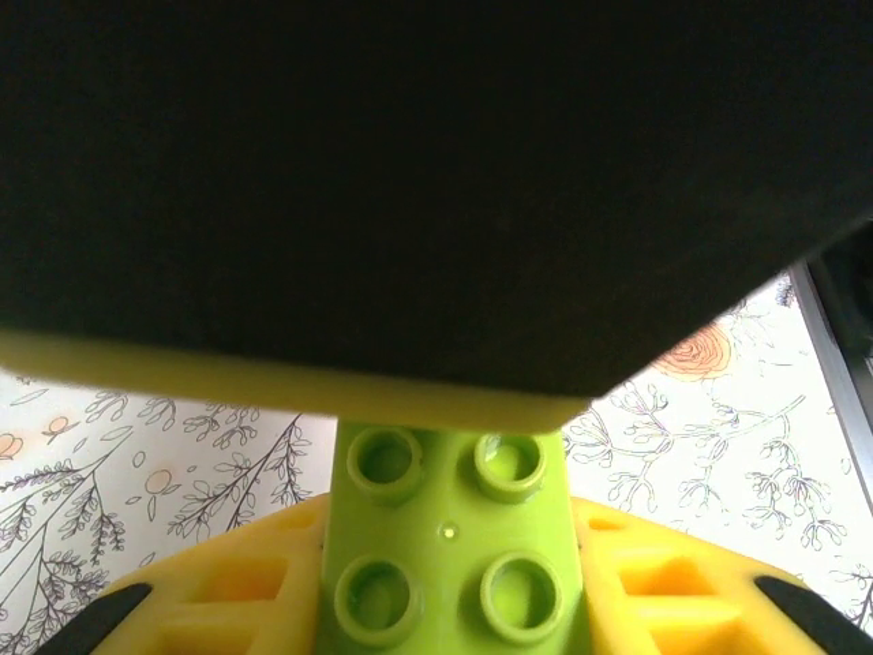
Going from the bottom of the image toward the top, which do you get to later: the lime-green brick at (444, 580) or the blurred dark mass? the blurred dark mass
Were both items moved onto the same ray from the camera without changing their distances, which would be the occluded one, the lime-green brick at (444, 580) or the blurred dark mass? the lime-green brick
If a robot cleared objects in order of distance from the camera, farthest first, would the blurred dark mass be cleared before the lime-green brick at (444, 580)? no
